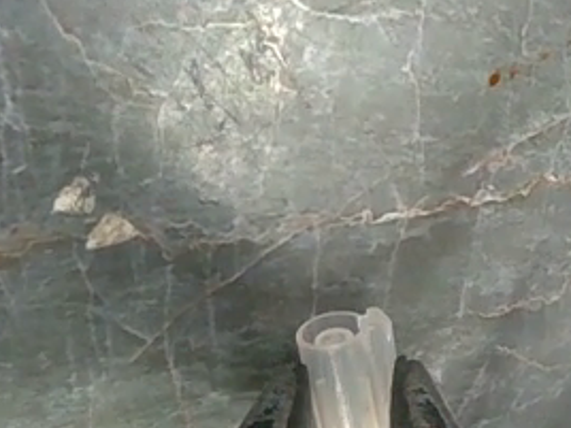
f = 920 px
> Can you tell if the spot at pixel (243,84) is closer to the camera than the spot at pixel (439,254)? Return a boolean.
true
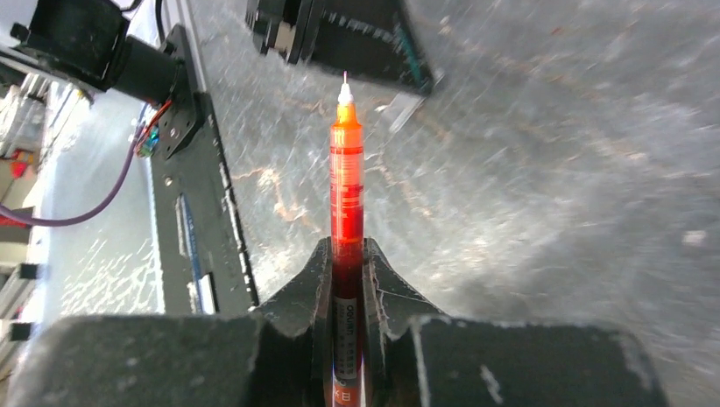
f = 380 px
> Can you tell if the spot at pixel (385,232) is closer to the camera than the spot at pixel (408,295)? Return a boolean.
false
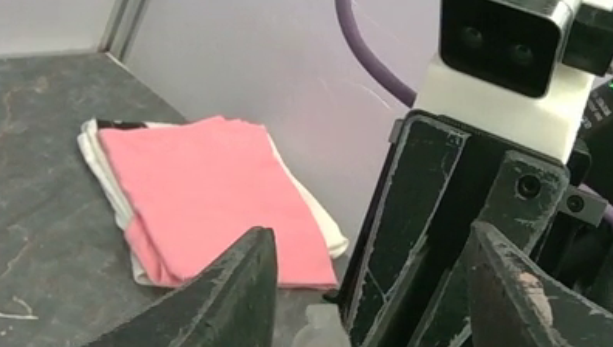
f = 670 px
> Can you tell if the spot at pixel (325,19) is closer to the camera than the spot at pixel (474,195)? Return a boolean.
false
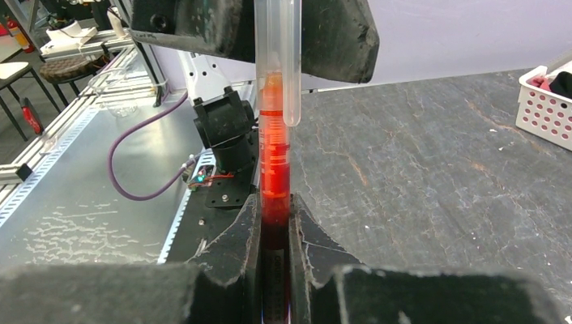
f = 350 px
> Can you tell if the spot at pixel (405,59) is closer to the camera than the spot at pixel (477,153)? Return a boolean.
false
